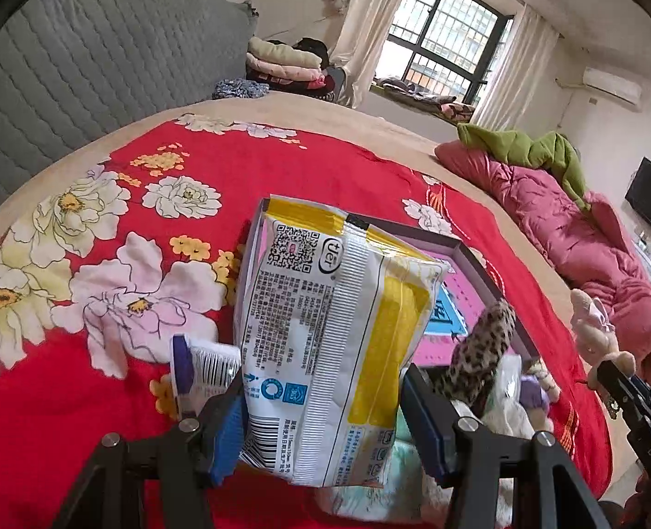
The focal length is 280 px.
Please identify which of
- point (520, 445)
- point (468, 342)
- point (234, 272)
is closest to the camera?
point (520, 445)

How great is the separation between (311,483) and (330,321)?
66 mm

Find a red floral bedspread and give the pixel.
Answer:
(79,411)

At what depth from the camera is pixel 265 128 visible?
0.625 metres

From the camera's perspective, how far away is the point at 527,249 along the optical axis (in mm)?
662

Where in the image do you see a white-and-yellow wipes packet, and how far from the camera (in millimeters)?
(333, 342), 95 millimeters

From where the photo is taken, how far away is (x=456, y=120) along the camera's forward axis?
255.8cm

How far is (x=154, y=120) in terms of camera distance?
1.944 feet

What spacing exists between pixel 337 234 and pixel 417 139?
5.128 feet

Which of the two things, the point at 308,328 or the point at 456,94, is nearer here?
the point at 308,328

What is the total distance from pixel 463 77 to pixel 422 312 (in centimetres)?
407.9

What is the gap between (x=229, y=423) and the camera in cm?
7.3

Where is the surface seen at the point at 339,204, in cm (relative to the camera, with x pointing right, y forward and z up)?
(2.1, 43.8, 9.5)

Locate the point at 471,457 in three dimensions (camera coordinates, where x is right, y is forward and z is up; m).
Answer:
(0.037, 0.052, -0.048)

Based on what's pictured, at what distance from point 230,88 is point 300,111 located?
1.326ft

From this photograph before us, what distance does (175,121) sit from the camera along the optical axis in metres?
0.527

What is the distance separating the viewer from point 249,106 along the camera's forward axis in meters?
0.923

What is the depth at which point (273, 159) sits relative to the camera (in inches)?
19.48

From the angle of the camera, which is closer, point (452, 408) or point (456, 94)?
point (452, 408)
